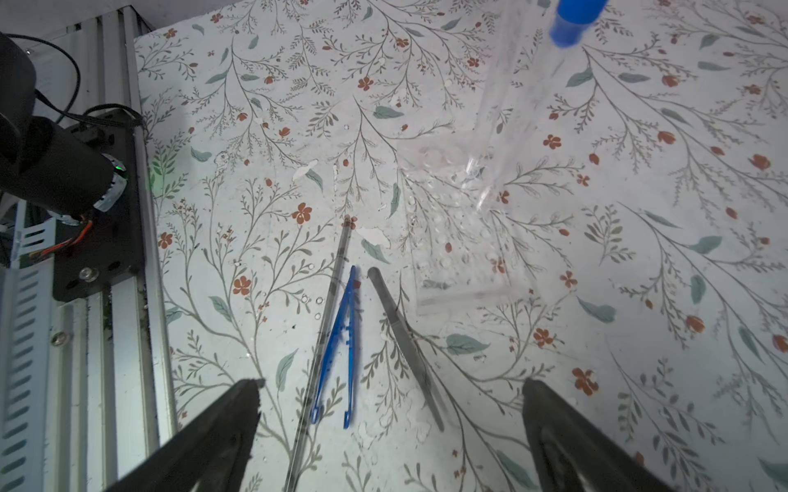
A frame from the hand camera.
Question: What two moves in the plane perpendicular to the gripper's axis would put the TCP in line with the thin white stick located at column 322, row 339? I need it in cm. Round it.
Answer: To center the thin white stick located at column 322, row 339 on the tool axis, the gripper moves 5 cm to the left and 7 cm down.

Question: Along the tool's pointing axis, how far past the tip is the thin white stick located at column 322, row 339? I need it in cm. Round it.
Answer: 10 cm in the pointing direction.

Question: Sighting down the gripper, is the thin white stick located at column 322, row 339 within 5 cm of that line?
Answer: no

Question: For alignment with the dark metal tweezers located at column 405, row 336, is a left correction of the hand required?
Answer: no

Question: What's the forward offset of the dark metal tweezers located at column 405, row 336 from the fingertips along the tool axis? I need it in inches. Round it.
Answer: 4 in from the fingertips.

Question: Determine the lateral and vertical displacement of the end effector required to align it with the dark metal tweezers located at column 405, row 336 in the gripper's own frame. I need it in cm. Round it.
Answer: You'd move 1 cm to the right and 6 cm down.

